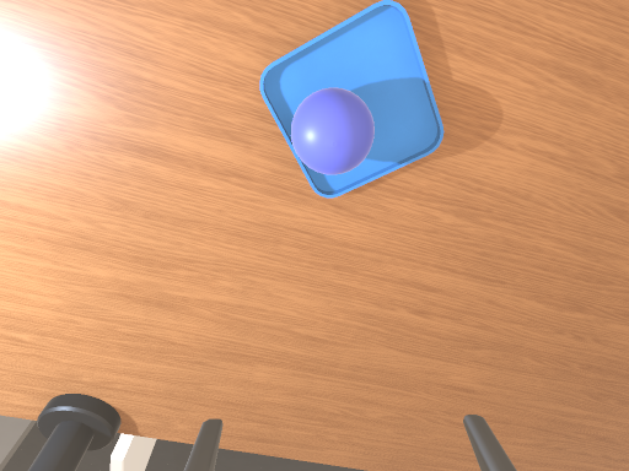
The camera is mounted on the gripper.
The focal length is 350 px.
Query: Determine the lateral and vertical displacement of the end effector required to align it with the tray located at column 375, row 74 in the gripper's own frame. Report lengths in centimetres. Answer in JSON. Positive means right and down.
Result: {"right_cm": 3.8, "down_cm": -8.1}
Query: How would you describe where the spot at pixel column 240, row 36 is, relative to the fingers, on all three gripper axes? Report lengths in centimetres. Answer in JSON. Use signs: + is right and down and forward.
Result: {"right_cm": -5.5, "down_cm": -10.4, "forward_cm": 21.0}
Query: For alignment with the spot at pixel column 107, row 7, is a rightward move of the end effector required? Answer in JSON.
Result: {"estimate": false}
Query: Hey, is the ball located at column 332, row 130 within 8 centimeters of your fingertips right now? Answer in JSON.
Result: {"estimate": false}
